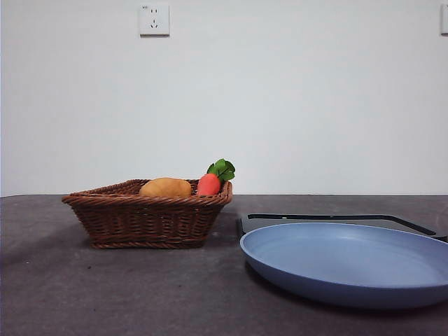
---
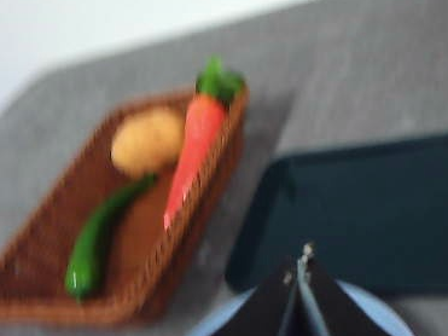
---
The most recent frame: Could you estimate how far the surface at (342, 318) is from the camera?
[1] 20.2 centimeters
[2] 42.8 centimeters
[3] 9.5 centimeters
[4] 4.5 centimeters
3
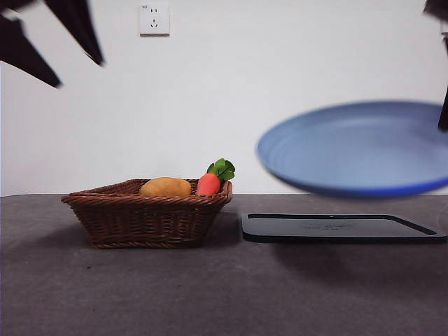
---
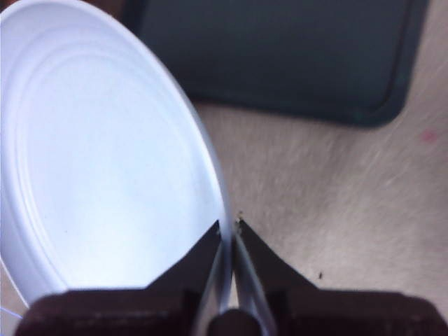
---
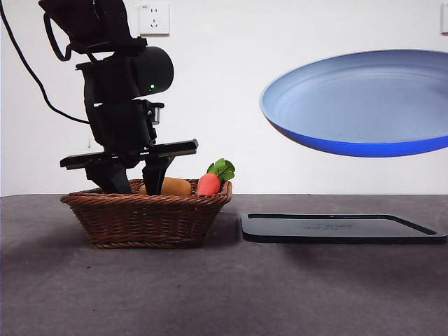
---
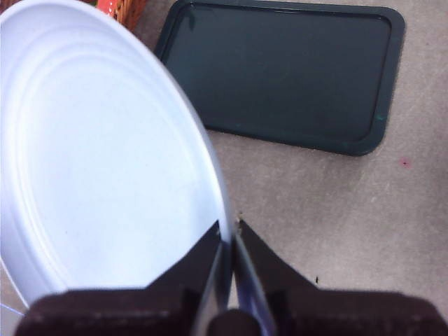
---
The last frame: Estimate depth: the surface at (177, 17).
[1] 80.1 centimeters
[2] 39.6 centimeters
2
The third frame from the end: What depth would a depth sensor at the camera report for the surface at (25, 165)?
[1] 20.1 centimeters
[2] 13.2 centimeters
1
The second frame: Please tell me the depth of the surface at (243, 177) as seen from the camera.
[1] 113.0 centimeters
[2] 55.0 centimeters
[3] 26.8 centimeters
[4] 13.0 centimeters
2
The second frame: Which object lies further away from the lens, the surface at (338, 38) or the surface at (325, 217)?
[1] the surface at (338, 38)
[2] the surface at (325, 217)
1
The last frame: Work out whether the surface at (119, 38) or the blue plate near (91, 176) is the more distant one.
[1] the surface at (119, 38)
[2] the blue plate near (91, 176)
2
